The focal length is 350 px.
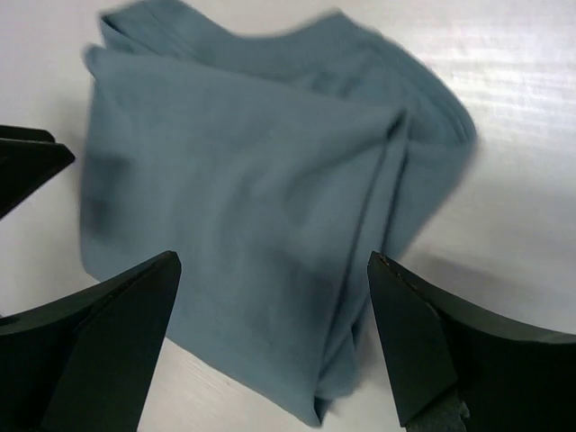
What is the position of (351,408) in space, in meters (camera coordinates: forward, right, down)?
(0.241, 0.043, 0.128)

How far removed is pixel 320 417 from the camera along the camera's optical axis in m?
0.252

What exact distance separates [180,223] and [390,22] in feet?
0.687

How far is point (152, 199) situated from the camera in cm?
30.6

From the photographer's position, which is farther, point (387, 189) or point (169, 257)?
point (387, 189)

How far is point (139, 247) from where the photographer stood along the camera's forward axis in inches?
12.58

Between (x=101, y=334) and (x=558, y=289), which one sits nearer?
(x=101, y=334)

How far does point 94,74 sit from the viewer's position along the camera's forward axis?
1.031 feet

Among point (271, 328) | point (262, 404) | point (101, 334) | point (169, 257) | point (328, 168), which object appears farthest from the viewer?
point (262, 404)

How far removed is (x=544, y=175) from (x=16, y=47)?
20.25 inches

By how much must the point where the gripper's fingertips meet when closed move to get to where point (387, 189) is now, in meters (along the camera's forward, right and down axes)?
(0.055, 0.064, -0.035)

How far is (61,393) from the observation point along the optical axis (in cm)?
7.3

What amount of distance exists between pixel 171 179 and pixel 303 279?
0.463ft

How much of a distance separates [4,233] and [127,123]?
0.325 metres

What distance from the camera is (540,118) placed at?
163mm

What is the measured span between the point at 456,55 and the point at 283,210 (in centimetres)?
13.4

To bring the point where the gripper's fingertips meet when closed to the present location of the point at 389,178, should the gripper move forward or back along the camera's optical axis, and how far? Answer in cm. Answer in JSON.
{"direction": "forward", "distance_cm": 5.3}

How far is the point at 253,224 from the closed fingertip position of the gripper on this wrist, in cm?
10.9

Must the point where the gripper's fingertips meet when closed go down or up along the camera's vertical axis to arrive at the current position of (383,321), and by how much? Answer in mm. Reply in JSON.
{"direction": "down", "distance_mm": 20}

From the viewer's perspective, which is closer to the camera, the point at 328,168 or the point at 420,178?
the point at 420,178

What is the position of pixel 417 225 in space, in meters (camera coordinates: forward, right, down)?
(0.199, 0.073, 0.002)

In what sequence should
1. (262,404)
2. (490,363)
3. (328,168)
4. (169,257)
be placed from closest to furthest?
(490,363)
(169,257)
(328,168)
(262,404)

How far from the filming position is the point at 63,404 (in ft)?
0.243

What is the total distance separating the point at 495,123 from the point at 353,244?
3.95 inches

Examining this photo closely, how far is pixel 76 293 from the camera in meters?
0.093

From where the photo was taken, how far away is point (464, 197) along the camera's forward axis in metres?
0.185

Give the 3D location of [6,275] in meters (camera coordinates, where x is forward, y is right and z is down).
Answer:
(0.507, -0.410, 0.079)
